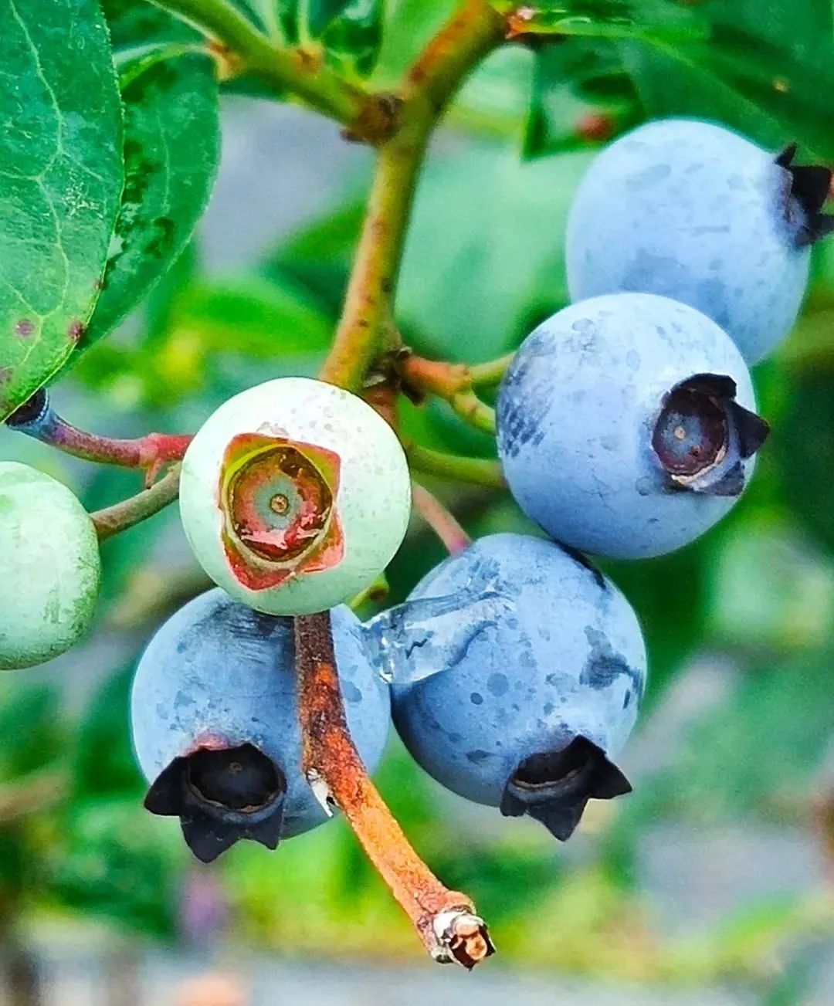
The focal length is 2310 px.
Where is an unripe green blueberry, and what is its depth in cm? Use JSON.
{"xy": [295, 496], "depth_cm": 12.1}
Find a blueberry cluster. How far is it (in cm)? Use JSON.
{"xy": [605, 467], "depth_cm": 14.5}
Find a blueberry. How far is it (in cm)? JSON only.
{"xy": [517, 676], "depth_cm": 14.5}
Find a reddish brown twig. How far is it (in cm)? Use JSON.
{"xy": [371, 811], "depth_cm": 11.9}
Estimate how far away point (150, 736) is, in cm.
14.3
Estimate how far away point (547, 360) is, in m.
0.148
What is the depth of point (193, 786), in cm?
14.0
